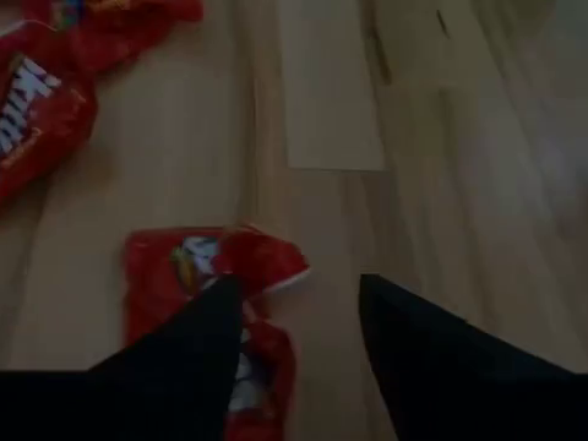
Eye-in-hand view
**Looking from the camera, how much further away is the spot at (576, 45) than the spot at (245, 347)?**
4.4 inches

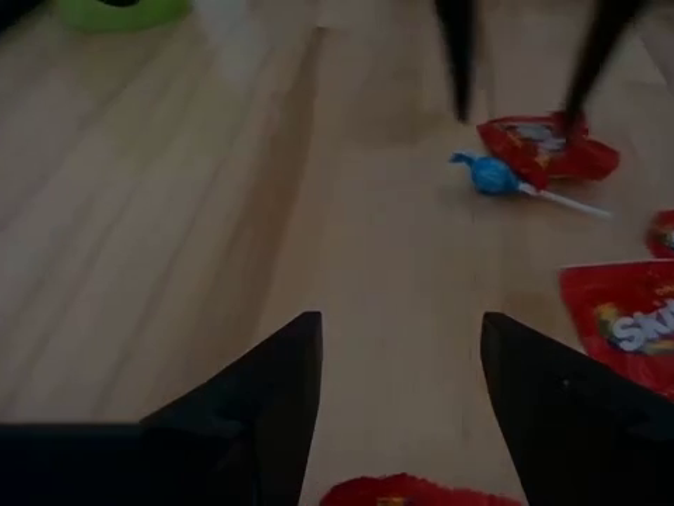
**Looking from the camera, how much further away is the spot at (202, 117) than the spot at (346, 463)?**
5.5 inches

